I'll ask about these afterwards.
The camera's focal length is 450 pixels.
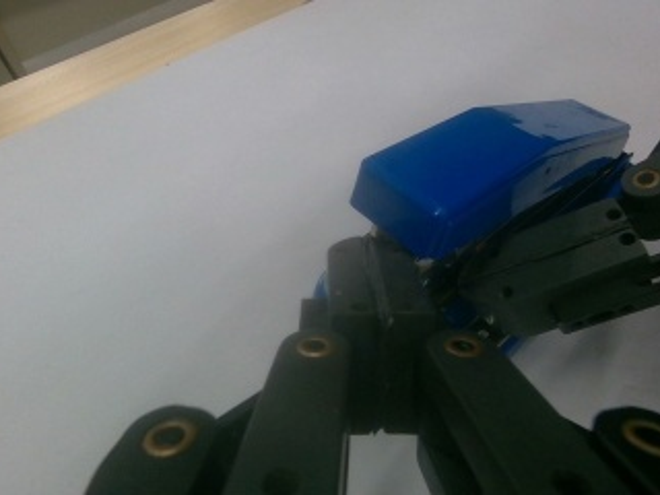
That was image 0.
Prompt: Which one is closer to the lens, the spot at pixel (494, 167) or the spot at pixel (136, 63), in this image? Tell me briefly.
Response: Going with the spot at pixel (494, 167).

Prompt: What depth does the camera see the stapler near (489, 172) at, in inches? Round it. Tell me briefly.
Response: It's 4 in away.

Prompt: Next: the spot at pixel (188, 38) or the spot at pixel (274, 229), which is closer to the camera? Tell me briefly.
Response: The spot at pixel (274, 229) is closest.

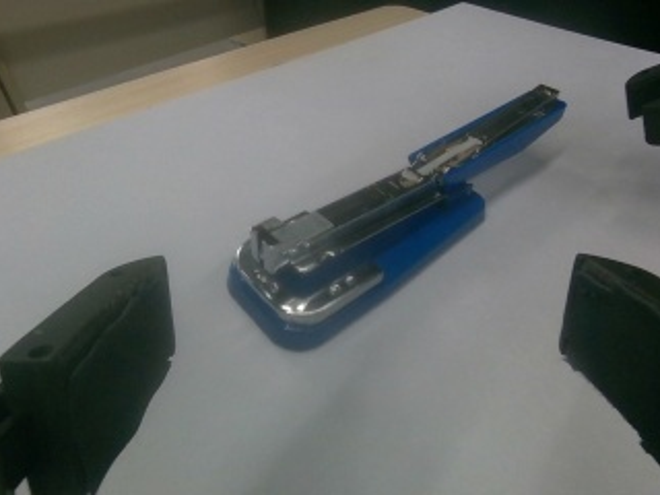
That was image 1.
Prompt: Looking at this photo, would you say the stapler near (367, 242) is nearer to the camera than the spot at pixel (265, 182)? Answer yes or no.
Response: yes

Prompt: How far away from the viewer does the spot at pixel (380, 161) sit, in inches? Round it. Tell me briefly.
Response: 11 in or so.

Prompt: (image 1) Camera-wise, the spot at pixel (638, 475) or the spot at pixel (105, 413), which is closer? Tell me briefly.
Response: That would be the spot at pixel (105, 413).

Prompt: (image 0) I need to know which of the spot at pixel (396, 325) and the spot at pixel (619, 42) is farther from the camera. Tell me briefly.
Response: The spot at pixel (619, 42) lies farther out.

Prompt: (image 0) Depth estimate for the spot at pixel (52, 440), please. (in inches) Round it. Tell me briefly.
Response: The camera is 5 in from the spot at pixel (52, 440).

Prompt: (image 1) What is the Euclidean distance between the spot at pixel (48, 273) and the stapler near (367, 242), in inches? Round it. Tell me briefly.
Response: Close to 6 in.

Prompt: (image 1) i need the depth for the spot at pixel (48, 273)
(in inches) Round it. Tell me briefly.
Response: Roughly 8 in.

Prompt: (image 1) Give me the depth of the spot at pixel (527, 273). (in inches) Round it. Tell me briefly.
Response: 8 in or so.

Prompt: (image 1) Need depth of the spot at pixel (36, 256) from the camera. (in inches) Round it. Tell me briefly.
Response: It's roughly 8 in from the lens.

